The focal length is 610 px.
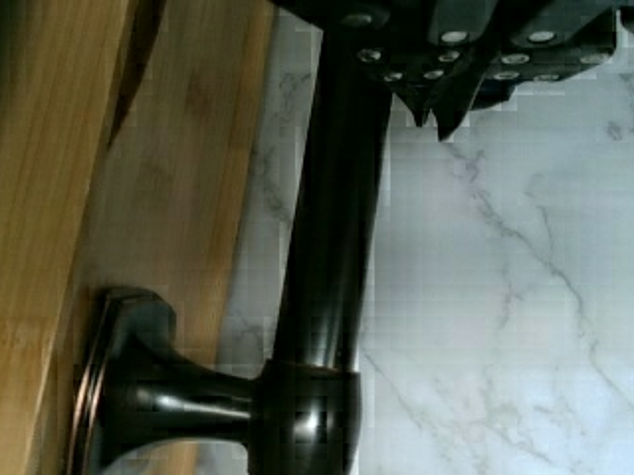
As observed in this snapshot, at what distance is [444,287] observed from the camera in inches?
9.35

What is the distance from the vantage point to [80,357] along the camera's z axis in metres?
0.130

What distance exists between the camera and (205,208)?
20.5 cm

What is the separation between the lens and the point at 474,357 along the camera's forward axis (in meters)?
0.232

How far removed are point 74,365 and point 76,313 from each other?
0.036ft

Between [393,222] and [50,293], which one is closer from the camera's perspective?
[50,293]

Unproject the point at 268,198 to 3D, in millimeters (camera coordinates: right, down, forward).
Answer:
(-20, -16, 251)

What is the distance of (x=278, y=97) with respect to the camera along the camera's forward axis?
257 millimetres

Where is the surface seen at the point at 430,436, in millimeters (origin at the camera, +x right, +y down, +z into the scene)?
(42, 74, 229)

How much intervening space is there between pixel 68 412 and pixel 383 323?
13.5 cm

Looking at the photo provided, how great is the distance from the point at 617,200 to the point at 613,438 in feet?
0.288

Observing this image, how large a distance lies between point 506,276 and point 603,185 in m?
0.051

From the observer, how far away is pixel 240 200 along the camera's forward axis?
0.247 meters

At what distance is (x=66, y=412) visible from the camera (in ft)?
0.416

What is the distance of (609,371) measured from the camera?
0.226m

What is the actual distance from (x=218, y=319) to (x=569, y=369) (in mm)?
133

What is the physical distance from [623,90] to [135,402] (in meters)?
0.215

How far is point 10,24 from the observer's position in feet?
0.420

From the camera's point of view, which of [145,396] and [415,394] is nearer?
[145,396]

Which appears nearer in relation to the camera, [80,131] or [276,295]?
[80,131]

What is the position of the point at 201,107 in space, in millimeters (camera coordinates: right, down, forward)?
(-36, -40, 189)
